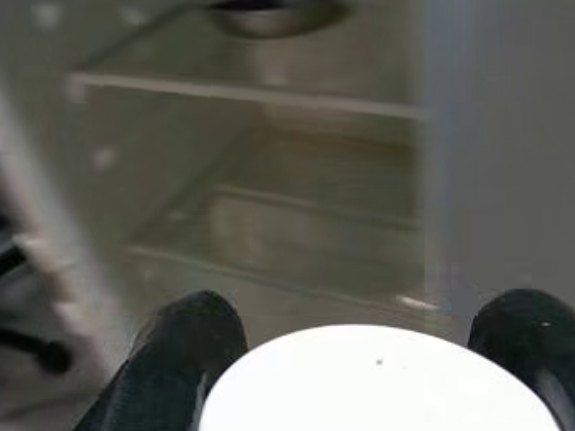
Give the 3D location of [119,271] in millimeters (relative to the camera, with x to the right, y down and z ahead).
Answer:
(-161, 54, 656)

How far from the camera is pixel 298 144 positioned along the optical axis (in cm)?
81.1

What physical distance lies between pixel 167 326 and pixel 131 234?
599mm

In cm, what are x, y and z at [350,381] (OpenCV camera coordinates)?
(0.7, 1.8, 7.1)

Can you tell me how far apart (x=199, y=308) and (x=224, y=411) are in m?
0.02

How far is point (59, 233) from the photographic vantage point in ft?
1.94

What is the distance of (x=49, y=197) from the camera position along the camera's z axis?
0.58m

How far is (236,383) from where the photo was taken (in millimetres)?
71

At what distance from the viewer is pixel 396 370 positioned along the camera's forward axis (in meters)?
0.07

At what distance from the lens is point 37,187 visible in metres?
0.57

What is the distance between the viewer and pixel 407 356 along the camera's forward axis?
75 mm

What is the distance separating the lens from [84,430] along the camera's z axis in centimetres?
6.4

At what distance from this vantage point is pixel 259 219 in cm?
75.5

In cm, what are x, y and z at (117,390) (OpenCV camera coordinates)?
(-1.7, 1.8, 6.8)

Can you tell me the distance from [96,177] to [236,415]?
0.57 meters
